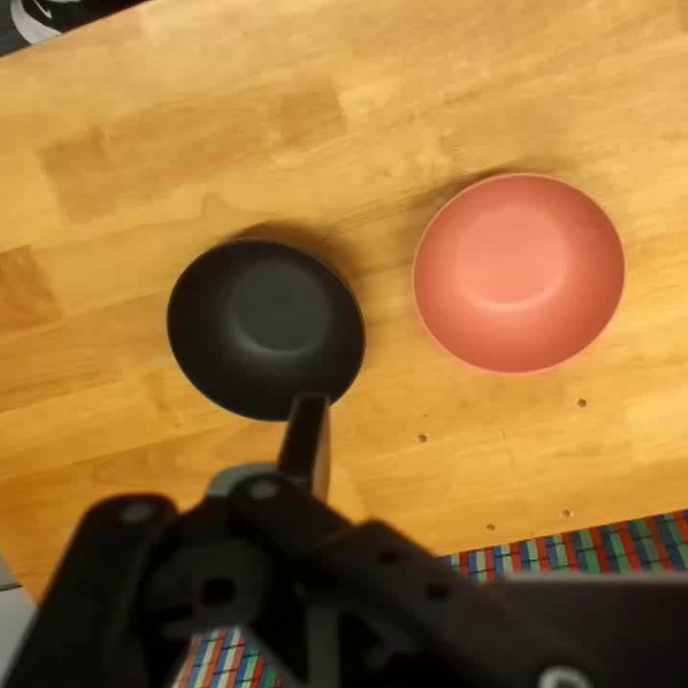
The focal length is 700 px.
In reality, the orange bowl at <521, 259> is 16.9 cm wide.
